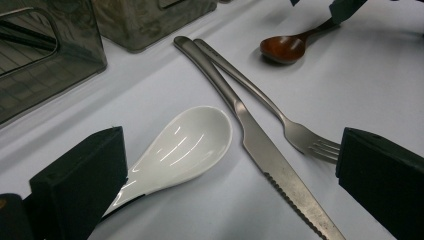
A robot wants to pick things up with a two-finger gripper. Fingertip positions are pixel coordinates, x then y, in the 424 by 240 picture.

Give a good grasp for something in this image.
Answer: [[260, 38], [307, 74]]

